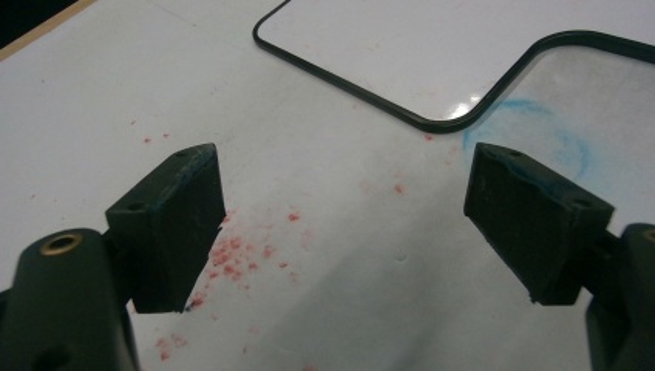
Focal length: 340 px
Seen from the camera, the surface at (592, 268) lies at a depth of 8.0 cm.
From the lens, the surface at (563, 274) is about 8.3 cm away.
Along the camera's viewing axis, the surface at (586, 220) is 7.8 cm out.
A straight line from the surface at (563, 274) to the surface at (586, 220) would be 1.5 cm long.
